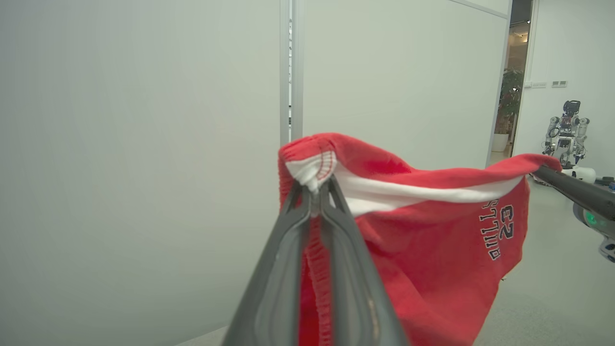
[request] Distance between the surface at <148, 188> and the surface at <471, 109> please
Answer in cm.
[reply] 154.0 cm
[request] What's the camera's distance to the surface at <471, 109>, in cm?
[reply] 128.8 cm
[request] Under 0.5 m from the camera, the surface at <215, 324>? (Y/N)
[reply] N
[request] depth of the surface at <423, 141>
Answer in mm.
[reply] 1115 mm
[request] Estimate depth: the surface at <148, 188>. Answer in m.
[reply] 0.585 m
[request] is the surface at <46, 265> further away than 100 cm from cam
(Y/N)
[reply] N
